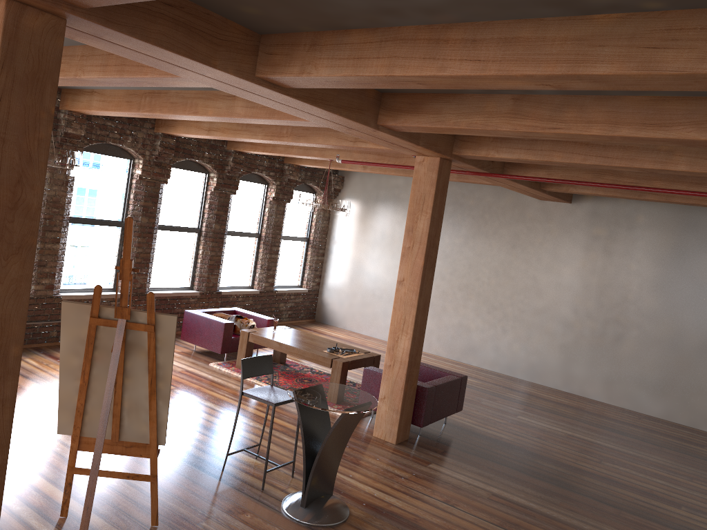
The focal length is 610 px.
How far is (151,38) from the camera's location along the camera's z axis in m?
3.24

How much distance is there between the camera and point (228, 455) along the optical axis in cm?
526

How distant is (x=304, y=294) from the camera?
41.4 feet

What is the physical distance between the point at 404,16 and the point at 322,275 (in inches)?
397

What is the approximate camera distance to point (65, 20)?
9.79 feet

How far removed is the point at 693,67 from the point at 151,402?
11.6 ft

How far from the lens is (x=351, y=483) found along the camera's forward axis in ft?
17.7

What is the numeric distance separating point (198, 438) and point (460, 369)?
5731mm

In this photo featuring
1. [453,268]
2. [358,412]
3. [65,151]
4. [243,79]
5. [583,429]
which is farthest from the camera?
[453,268]

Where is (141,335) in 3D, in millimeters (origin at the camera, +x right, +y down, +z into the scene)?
(-1323, 619, 3824)

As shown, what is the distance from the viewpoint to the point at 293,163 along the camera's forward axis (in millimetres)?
11342

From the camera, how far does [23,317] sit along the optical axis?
119 inches

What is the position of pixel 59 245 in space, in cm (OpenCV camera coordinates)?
(-392, 11, 814)

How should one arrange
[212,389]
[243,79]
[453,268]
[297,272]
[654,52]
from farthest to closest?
1. [297,272]
2. [453,268]
3. [212,389]
4. [243,79]
5. [654,52]

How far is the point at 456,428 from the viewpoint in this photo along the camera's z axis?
288 inches

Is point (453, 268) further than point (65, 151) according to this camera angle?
Yes

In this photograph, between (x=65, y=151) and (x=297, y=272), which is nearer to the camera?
(x=65, y=151)

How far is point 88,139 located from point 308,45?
5640 millimetres

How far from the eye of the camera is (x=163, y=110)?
666cm

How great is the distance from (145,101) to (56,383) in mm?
3296

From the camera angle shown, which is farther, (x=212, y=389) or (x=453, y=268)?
(x=453, y=268)

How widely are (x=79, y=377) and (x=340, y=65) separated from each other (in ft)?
8.32

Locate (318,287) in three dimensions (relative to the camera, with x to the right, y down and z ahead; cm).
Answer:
(-74, 108, 1299)
